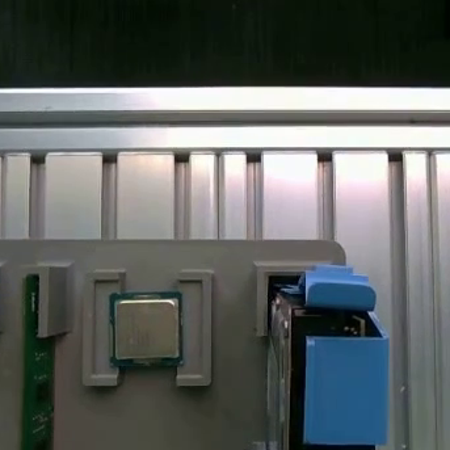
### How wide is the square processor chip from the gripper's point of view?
Around 3.6 cm

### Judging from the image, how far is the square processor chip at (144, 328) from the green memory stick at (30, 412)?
Around 6.6 cm

